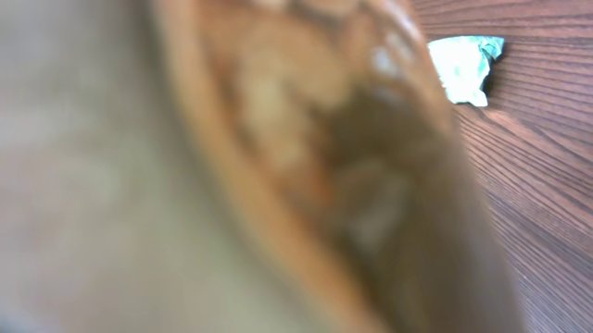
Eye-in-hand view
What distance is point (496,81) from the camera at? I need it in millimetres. 313 mm.
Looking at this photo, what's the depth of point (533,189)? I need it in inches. 10.6 in.
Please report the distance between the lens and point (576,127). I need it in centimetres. 25.2 cm.
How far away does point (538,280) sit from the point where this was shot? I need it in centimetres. 25.4 cm.
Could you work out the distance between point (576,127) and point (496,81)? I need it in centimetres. 8.7 cm.
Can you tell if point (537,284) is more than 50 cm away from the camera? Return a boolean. False
